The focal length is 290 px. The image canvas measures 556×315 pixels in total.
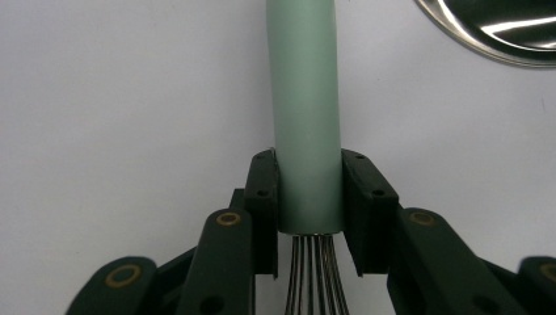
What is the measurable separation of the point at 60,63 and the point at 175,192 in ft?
0.27

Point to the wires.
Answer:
(312, 276)

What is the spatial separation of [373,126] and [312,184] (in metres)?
0.07

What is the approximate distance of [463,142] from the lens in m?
0.14

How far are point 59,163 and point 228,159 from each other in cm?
7.4

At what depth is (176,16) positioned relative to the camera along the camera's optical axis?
140mm

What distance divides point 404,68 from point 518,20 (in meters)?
0.07

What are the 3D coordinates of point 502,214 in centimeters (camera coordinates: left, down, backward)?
(-10.8, 2.7, -13.6)

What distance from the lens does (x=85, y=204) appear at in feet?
0.40

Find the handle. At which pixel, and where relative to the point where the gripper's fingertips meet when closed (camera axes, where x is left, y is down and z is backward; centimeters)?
(304, 99), offset (0.2, -2.5, 2.9)

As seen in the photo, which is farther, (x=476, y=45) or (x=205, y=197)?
(x=476, y=45)

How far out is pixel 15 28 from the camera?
0.437 ft

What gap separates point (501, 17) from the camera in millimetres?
149

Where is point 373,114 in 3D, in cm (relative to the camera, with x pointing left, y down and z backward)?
(-4.6, -2.1, -13.9)

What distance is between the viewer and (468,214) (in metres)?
0.14

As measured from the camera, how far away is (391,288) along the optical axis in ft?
0.25

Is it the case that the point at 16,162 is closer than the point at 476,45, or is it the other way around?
the point at 16,162

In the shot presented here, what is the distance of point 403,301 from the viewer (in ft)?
0.23
